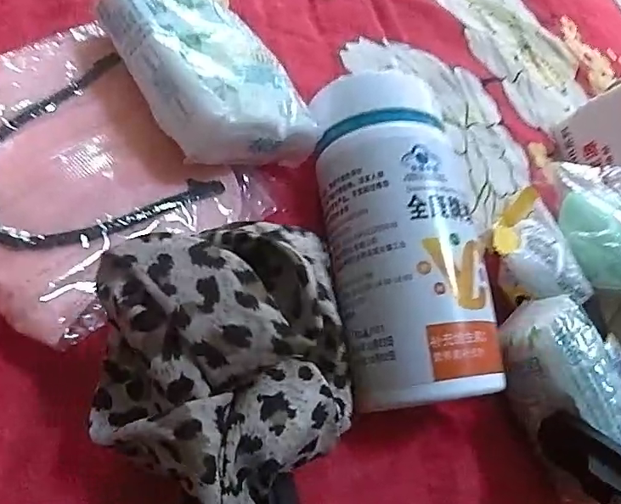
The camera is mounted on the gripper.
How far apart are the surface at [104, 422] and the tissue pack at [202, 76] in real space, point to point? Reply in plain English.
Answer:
~9 cm
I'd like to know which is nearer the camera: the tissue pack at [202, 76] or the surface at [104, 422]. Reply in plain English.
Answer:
The surface at [104, 422] is in front.
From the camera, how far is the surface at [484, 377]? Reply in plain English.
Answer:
I'd say 14 cm.
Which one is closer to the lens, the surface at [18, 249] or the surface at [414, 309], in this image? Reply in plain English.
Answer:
The surface at [18, 249] is in front.
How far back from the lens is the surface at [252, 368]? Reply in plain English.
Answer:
I'd say 10 cm.
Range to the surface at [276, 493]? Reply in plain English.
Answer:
I'd say 10 cm.
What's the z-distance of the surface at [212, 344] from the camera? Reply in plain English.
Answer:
The camera is 10 cm from the surface at [212, 344].
